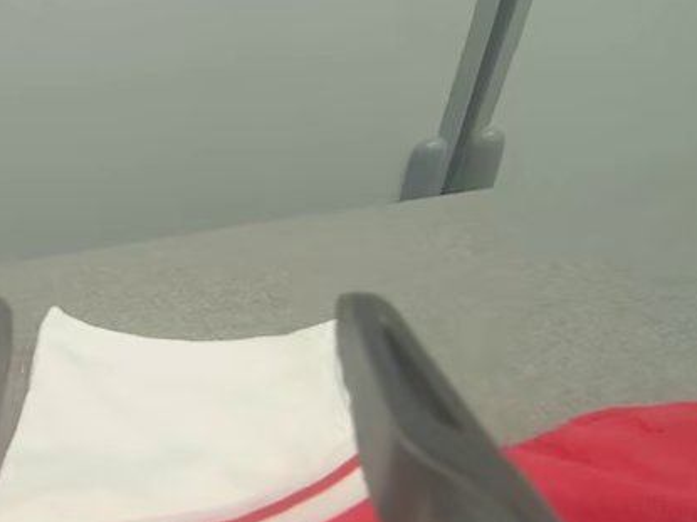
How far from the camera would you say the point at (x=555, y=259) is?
approximately 41.8 cm
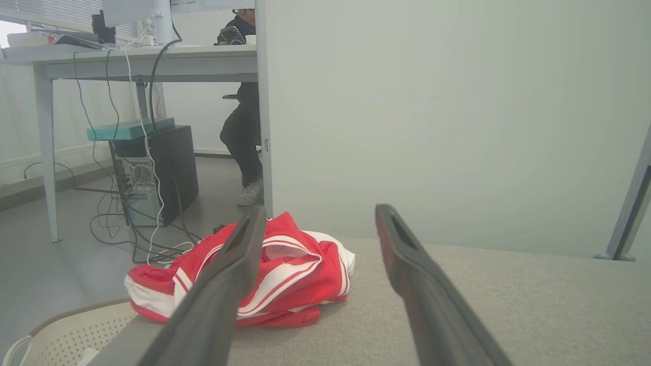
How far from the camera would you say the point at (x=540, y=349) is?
approximately 26.8 cm
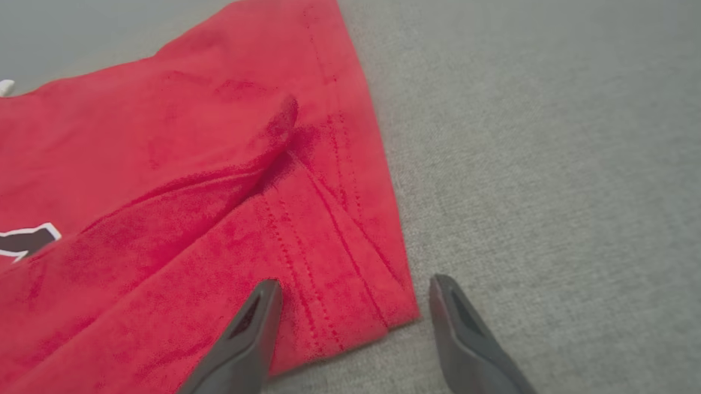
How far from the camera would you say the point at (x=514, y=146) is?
approximately 12.7 cm
